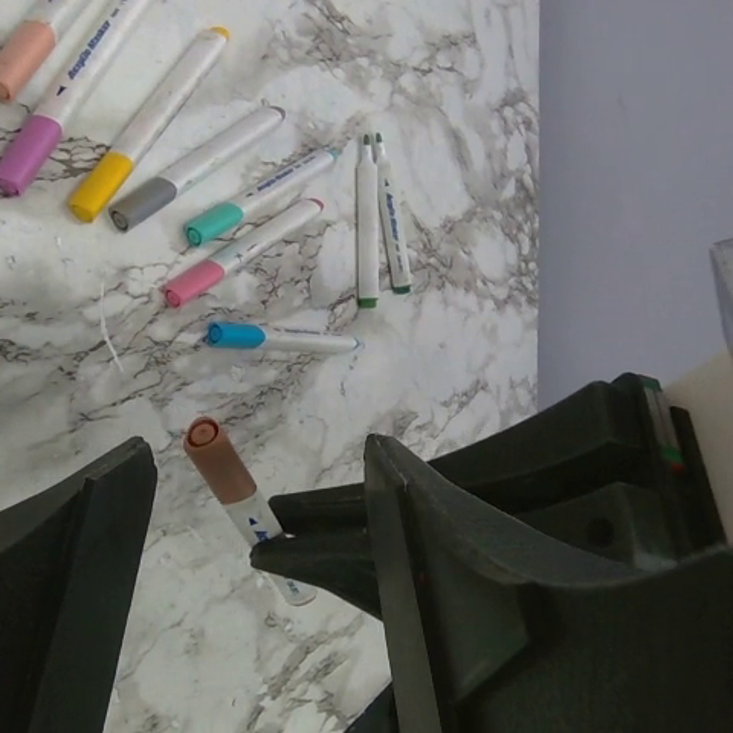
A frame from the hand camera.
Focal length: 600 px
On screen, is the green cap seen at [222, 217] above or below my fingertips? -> above
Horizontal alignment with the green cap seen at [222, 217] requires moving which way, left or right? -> left
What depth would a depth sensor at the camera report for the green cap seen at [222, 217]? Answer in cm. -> 29.0 cm
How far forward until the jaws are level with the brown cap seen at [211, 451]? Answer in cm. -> 0.9 cm
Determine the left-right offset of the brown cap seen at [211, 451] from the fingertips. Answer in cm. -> left 1.3 cm
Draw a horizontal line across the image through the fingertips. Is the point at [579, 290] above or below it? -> above
